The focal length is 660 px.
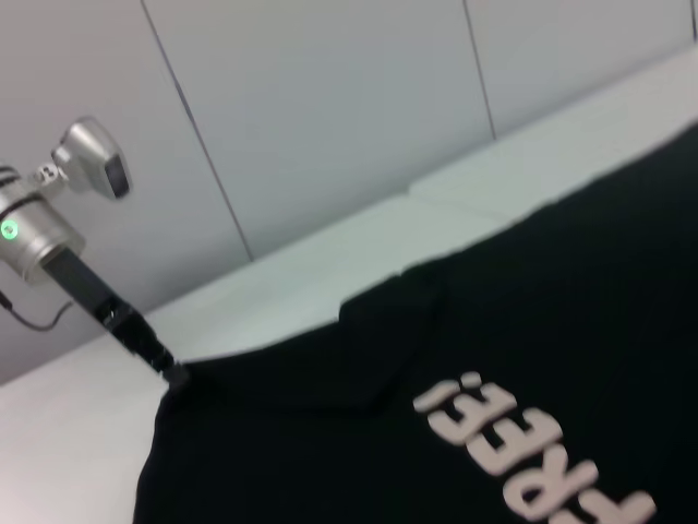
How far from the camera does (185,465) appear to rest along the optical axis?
47.1cm

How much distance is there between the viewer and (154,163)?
0.798 meters

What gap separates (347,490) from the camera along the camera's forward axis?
40.1cm

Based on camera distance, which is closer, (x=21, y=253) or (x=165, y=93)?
(x=21, y=253)

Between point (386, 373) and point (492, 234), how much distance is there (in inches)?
9.22

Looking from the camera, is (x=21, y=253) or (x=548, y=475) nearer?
(x=548, y=475)

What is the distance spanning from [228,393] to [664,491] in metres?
0.332

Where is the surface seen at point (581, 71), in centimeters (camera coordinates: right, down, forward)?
(33.7, -28.7, 99.4)

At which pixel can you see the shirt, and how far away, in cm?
(525, 328), 49.7 cm

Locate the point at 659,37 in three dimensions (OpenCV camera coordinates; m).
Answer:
(0.468, -0.349, 1.028)

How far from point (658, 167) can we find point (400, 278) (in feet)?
0.967

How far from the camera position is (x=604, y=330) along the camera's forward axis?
18.21 inches

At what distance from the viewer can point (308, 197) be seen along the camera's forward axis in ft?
2.896

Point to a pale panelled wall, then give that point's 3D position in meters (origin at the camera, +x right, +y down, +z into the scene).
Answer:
(327,109), at (-0.036, -0.200, 0.859)

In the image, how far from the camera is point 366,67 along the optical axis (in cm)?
86.3

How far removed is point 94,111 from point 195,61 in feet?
0.424

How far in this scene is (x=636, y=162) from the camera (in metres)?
0.717

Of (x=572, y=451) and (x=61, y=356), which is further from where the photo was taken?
(x=61, y=356)

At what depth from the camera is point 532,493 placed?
1.158 ft
